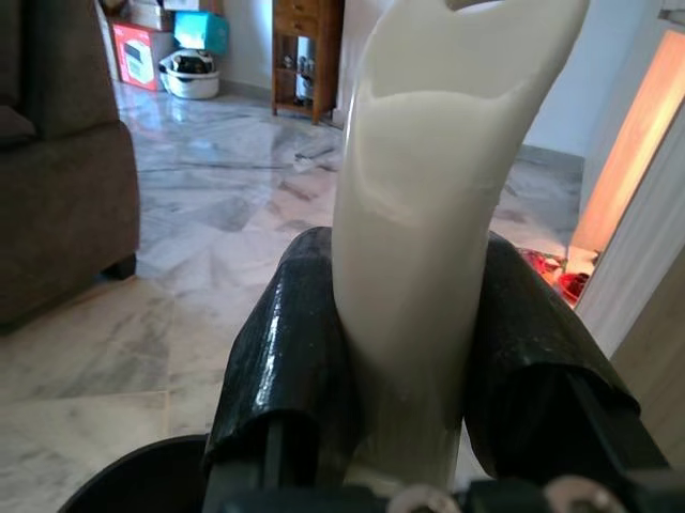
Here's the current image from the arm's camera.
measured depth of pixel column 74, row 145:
922 mm.
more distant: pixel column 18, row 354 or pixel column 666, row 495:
Pixel column 18, row 354.
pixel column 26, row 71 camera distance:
845 mm.
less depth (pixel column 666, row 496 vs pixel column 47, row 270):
Pixel column 666, row 496.
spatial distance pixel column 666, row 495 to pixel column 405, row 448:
75 mm.
